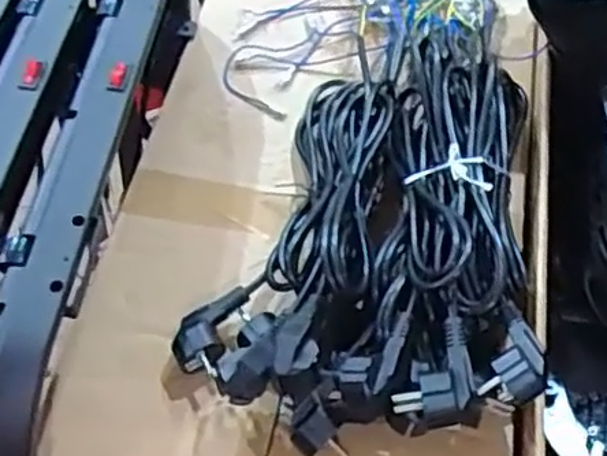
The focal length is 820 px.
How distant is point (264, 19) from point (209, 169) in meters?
0.182

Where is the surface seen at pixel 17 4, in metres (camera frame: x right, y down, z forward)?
(-0.237, -0.185, 0.696)

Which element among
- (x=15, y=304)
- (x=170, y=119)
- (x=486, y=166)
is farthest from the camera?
(x=170, y=119)

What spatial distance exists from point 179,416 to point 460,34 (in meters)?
0.436

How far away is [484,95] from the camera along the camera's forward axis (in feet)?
2.150

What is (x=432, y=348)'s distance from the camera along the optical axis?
571 mm

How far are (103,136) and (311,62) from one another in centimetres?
26.0

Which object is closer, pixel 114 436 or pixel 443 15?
pixel 114 436

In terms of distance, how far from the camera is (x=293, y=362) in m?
0.544

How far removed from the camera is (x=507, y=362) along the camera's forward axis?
526mm

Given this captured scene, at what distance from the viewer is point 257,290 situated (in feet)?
2.118

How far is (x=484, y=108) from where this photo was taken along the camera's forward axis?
64.9cm

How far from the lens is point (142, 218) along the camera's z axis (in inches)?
28.26

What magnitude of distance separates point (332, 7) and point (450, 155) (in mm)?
280

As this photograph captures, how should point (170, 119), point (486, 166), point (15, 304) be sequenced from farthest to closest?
point (170, 119)
point (486, 166)
point (15, 304)

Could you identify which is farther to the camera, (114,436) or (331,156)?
(331,156)

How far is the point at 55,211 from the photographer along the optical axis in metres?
0.570

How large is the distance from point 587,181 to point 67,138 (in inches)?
16.94

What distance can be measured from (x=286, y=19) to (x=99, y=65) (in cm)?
25.0

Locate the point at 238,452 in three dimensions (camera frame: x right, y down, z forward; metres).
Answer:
(-0.045, 0.159, 0.594)

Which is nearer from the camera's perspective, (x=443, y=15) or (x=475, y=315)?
(x=475, y=315)

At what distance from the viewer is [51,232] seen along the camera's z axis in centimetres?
56.0

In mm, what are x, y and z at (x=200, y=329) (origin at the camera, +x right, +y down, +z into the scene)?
(-76, 75, 621)
